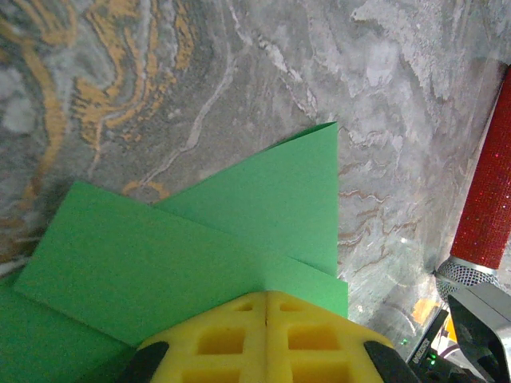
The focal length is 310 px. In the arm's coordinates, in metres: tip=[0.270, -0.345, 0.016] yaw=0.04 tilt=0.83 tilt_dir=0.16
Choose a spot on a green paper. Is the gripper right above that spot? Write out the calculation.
Green paper: pixel (274, 199)
Going straight down, the gripper lands at: (258, 306)
Gap right in the picture ≈ 0.003 m
Gap up in the picture ≈ 0.035 m
Picture right, in the arm's axes = (cos(yaw), sin(yaw)) = (cos(0.04), sin(0.04)) = (0.999, 0.040)
Picture up, in the arm's axes = (-sin(yaw), cos(yaw)) = (-0.040, 0.999)
Move = gap right × picture right + gap up × picture up = 0.003 × (0.999, 0.040) + 0.035 × (-0.040, 0.999) = (0.002, 0.035) m
New position = tip + move = (0.270, -0.345) + (0.002, 0.035) = (0.272, -0.310) m
Length of the move = √(0.002² + 0.035²) = 0.035 m
Lined up (within 0.02 m)? 0.035 ≥ 0.02, so no
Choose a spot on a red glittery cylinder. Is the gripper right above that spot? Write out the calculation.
Red glittery cylinder: pixel (481, 237)
Going straight down, the gripper lands at: (258, 306)
Gap right in the picture ≈ 0.254 m
Gap up in the picture ≈ -0.069 m (as if seen from straight overhead; perspective puts the point's pixel above the landing spot)
Picture right, in the arm's axes = (cos(yaw), sin(yaw)) = (cos(0.04), sin(0.04)) = (0.999, 0.040)
Picture up, in the arm's axes = (-sin(yaw), cos(yaw)) = (-0.040, 0.999)
Move = gap right × picture right + gap up × picture up = 0.254 × (0.999, 0.040) + (-0.069) × (-0.040, 0.999) = (0.257, -0.059) m
New position = tip + move = (0.270, -0.345) + (0.257, -0.059) = (0.527, -0.404) m
Length of the move = √(0.257² + (-0.059)²) = 0.264 m
Lined up (within 0.02 m)? 0.264 ≥ 0.02, so no
